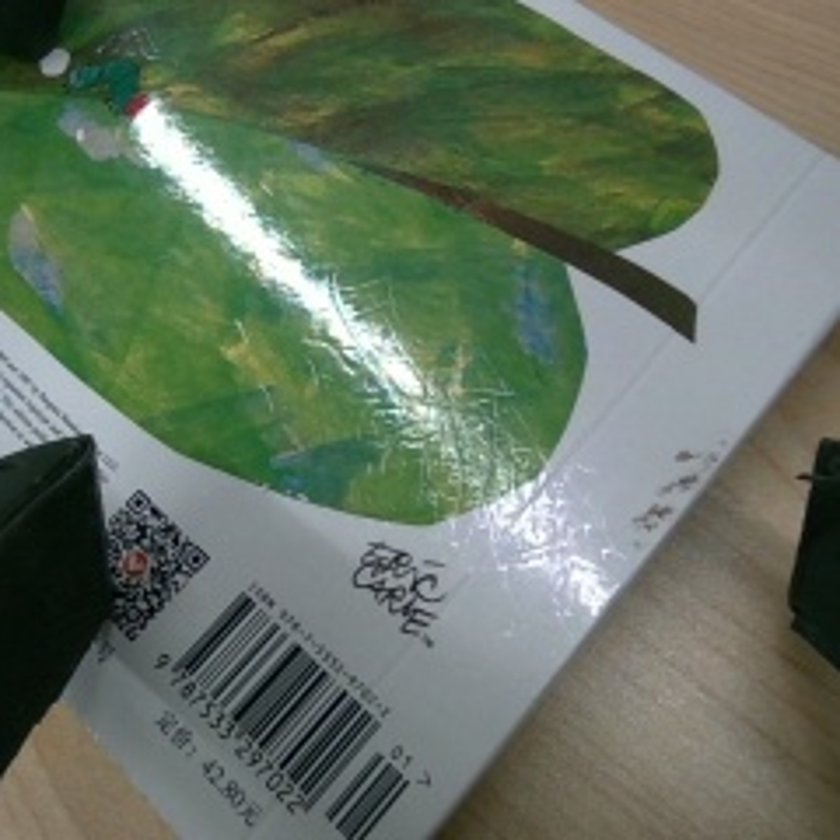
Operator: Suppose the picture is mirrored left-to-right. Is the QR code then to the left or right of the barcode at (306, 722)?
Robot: Right
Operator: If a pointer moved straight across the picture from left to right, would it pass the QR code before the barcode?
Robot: Yes
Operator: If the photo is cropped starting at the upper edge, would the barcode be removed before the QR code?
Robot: No
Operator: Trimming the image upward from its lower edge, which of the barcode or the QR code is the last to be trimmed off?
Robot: The QR code
